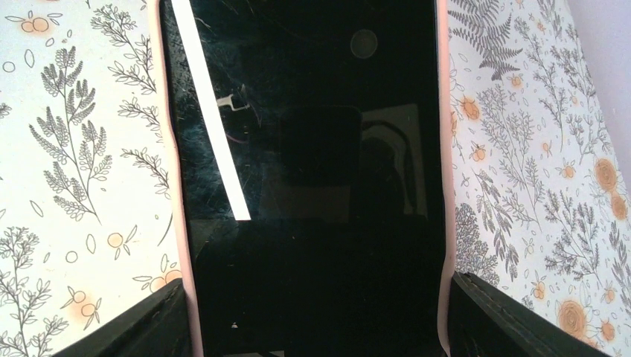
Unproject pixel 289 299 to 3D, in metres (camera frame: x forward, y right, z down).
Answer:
(0.086, -0.007, 0.032)

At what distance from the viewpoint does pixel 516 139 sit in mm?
327

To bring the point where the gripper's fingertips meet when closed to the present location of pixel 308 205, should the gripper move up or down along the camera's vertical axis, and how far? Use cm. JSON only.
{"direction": "up", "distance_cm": 2.8}

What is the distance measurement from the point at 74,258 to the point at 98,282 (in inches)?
0.76

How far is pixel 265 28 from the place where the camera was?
0.261 ft

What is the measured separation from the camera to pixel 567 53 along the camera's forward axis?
38.4 centimetres

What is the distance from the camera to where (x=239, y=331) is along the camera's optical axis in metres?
0.087

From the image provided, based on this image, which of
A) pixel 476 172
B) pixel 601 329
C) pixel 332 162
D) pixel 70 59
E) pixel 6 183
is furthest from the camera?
pixel 601 329

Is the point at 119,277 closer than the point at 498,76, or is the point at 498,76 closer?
the point at 119,277

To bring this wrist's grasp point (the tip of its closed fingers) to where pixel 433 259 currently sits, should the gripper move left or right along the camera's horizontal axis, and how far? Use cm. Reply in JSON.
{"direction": "right", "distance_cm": 2.9}

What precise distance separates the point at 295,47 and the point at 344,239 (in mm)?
51

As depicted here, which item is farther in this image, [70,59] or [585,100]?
[585,100]

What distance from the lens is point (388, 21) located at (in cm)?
7.9

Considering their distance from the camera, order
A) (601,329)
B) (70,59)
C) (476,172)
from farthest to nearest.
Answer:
(601,329) > (476,172) > (70,59)

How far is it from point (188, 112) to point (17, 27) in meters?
0.196

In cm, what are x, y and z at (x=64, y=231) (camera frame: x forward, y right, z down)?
(18.1, -14.4, 2.9)

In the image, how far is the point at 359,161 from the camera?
0.082 metres

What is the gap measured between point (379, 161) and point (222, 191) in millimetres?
41

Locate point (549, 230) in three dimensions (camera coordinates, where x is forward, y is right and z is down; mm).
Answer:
(323, 237, 50)

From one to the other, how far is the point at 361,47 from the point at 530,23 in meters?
0.404

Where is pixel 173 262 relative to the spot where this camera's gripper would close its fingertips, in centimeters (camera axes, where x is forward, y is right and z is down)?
(10.3, -9.1, 1.7)

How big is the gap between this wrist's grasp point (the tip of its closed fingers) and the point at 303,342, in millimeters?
14

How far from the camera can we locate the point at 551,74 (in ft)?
1.204

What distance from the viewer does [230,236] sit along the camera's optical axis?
0.273ft

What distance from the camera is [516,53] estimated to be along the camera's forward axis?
350 mm

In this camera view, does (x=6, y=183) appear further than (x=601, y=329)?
No

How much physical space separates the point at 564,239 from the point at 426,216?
0.340 metres
